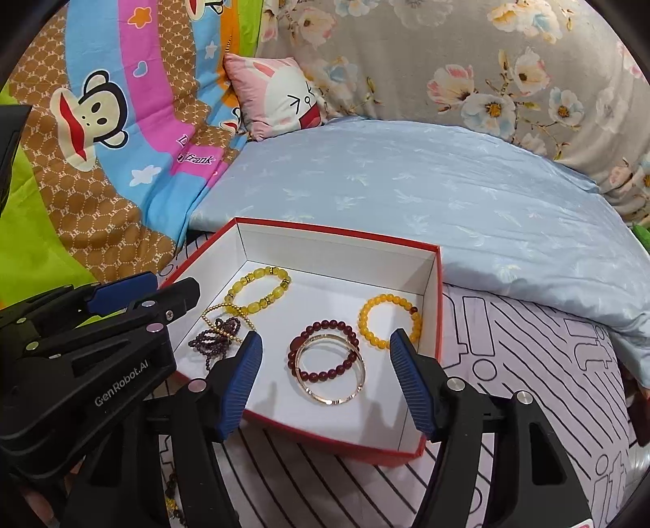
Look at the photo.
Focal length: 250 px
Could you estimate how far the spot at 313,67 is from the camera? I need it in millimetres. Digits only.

758

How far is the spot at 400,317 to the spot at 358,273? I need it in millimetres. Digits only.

65

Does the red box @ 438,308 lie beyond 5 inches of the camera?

yes

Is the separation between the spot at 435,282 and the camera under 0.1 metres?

no

